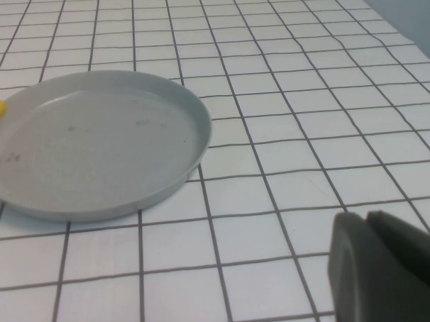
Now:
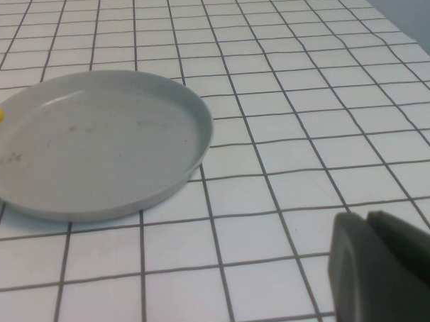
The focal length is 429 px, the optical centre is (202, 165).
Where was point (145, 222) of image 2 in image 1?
[143, 222]
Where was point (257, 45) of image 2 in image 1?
[255, 46]
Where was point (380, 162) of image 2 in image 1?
[378, 162]
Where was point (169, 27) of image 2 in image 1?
[168, 27]
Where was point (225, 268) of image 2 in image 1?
[223, 268]
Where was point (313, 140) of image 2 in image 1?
[311, 140]
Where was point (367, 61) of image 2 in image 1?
[365, 62]
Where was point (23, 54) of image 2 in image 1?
[21, 55]
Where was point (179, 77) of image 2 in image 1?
[178, 78]
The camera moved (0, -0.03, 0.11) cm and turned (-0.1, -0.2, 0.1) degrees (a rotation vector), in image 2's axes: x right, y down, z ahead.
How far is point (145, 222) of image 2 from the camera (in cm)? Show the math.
Same point in image 1: (143, 222)
Lens distortion: small
Without the rotation = (143, 222) rotated by (0.1, 0.2, -0.1) degrees = (145, 221)
Shift in y = 221 − 222 = -1 px, too small to triangulate
Depth by eye ≈ 30.5 cm
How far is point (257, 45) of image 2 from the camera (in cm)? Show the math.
Same point in image 1: (255, 46)
Lens distortion: small
Without the rotation = (255, 46) rotated by (0.1, 0.2, -0.1) degrees = (256, 45)
Shift in x = 256 − 257 = -1 px, too small to triangulate
Depth by eye ≈ 51.8 cm
